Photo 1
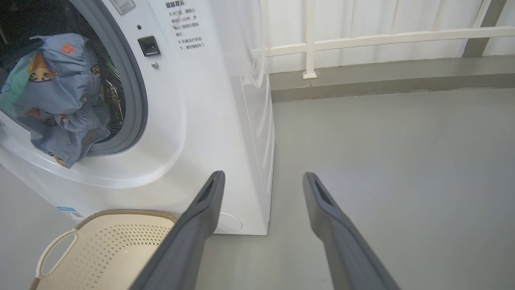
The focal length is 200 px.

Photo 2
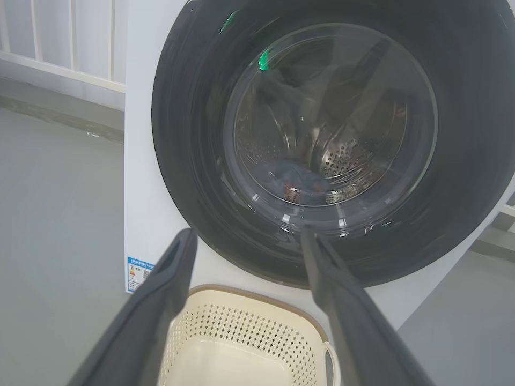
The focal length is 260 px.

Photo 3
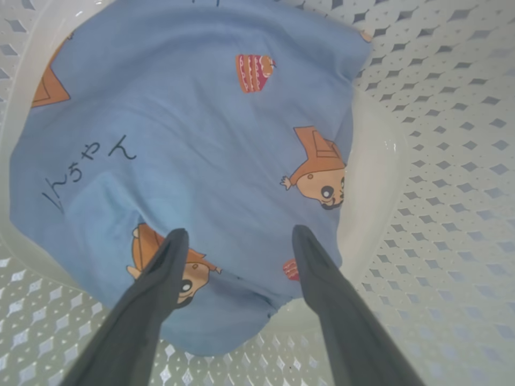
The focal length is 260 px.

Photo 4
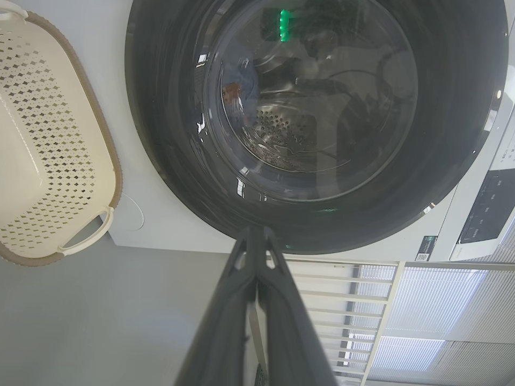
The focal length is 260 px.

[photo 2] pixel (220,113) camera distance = 37 cm
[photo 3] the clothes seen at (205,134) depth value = 12 cm
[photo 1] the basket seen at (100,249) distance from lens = 46 cm
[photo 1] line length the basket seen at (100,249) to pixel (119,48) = 49 cm
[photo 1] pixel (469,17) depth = 78 cm
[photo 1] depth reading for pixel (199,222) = 7 cm
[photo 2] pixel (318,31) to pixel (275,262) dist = 33 cm
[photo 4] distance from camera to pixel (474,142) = 31 cm
